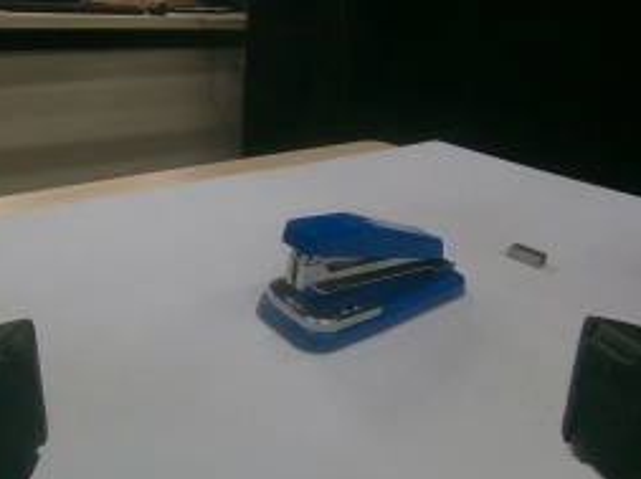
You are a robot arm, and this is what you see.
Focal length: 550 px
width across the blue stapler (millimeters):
69
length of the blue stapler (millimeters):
110
